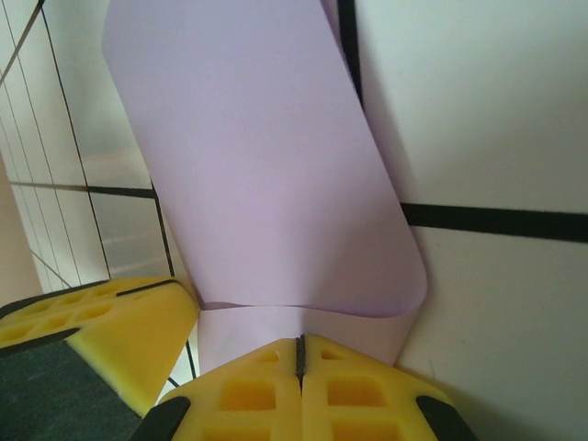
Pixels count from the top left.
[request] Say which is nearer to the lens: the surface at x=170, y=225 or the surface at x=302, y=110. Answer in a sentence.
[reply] It looks like the surface at x=302, y=110 is nearer.
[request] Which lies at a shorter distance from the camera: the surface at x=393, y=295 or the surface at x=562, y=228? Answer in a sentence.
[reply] It looks like the surface at x=562, y=228 is nearer.
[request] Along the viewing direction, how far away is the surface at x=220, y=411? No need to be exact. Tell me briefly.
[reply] Depth: 61 mm.
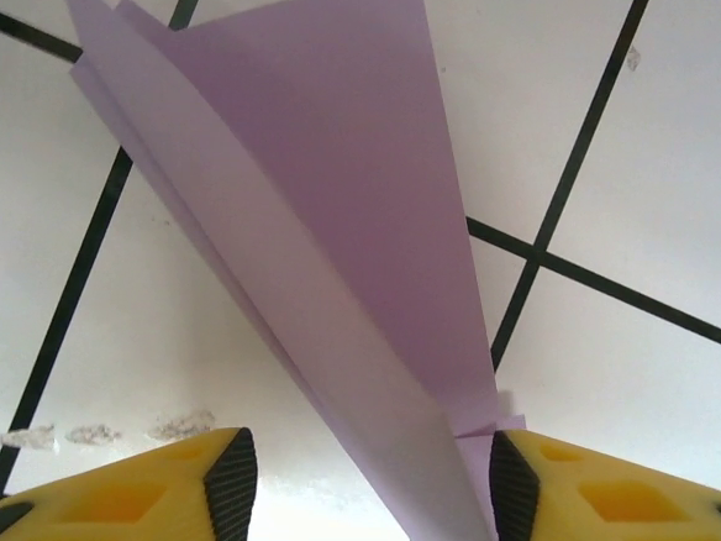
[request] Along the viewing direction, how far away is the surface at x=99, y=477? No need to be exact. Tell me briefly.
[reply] Depth: 72 mm.
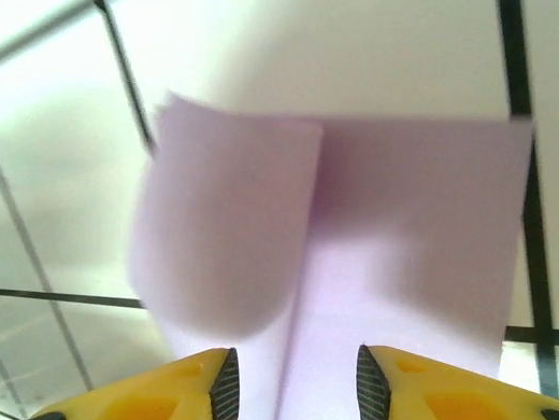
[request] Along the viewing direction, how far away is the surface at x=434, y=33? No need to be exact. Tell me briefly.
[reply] Depth: 80 mm.
